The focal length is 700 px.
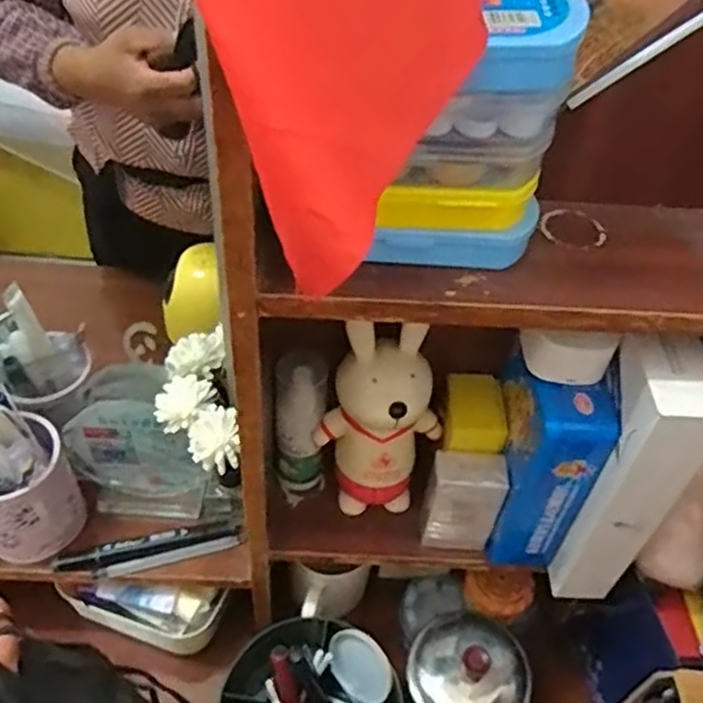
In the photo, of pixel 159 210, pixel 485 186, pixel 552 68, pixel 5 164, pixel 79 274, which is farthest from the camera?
pixel 5 164

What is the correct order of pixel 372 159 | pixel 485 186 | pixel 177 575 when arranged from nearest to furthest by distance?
1. pixel 372 159
2. pixel 485 186
3. pixel 177 575

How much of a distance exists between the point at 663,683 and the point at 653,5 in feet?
1.329

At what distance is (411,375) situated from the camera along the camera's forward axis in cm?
48.3

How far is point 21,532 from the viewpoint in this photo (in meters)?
0.568

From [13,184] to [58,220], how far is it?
139 millimetres

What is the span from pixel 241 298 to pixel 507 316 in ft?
0.459

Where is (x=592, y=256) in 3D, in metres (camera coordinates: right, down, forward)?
(0.138, -0.054, 0.401)

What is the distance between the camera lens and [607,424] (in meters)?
0.448

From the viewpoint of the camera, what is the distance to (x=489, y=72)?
0.967ft

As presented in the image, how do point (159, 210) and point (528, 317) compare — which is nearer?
point (528, 317)

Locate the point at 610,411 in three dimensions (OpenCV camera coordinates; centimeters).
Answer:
(16.5, 3.9, 45.0)

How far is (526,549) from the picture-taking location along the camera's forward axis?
55.1 centimetres

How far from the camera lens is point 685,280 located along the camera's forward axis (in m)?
0.391

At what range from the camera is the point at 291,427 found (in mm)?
548

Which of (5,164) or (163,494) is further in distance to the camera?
(5,164)

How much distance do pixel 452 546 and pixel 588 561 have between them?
0.110 m

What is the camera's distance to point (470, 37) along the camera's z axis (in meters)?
0.280

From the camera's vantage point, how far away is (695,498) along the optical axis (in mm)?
525

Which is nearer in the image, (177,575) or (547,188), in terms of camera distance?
(547,188)

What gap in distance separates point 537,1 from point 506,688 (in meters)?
0.527

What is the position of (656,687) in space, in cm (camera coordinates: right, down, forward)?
(20.0, 22.0, 46.2)

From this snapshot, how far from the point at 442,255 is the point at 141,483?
379 mm
